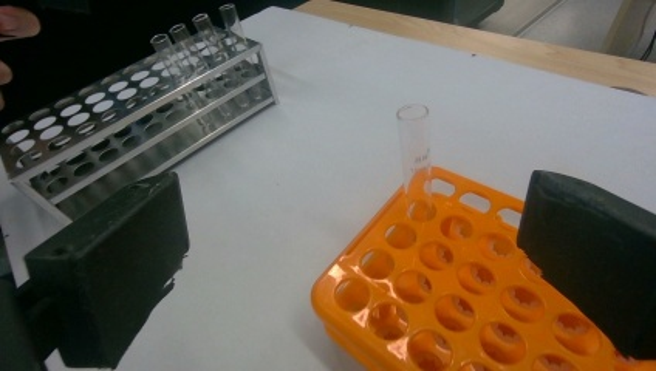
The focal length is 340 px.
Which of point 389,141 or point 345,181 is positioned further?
point 389,141

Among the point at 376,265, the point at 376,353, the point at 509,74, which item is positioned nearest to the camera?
the point at 376,353

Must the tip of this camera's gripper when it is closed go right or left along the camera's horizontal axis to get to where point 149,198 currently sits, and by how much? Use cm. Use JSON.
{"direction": "left", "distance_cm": 4.7}

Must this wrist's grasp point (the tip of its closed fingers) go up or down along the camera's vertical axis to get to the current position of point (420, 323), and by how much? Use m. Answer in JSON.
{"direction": "down", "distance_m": 0.057}

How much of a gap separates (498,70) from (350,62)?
176 mm

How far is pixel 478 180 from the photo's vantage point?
10.79 inches

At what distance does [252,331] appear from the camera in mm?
219

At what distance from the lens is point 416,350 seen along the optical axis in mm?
154

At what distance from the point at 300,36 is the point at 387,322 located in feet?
1.50

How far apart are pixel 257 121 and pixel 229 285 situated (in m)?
0.20

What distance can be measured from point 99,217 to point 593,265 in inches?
3.87

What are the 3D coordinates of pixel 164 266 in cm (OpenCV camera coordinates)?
(-3.7, 1.8, 7.6)

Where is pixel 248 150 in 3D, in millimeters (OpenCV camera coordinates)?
(-81, -37, 346)

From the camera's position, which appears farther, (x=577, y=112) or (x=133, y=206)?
(x=577, y=112)

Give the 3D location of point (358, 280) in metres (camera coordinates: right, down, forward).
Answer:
(0.017, 0.050, 0.180)

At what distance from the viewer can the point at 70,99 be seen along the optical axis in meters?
0.33

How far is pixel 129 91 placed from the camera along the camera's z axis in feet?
1.04

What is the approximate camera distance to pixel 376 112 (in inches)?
14.03

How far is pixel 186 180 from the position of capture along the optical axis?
330 mm

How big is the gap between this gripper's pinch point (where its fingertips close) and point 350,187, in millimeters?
178

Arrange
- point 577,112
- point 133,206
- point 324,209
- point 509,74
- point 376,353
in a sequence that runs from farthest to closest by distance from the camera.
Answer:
1. point 509,74
2. point 577,112
3. point 324,209
4. point 376,353
5. point 133,206

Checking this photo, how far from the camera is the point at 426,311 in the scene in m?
0.16

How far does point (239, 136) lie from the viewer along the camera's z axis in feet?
1.20

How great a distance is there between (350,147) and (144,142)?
0.19 meters

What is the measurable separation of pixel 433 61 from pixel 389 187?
21.0cm

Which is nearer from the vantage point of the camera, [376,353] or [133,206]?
[133,206]

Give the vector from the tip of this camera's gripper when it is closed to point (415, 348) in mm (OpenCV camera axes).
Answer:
(32, 67, 42)
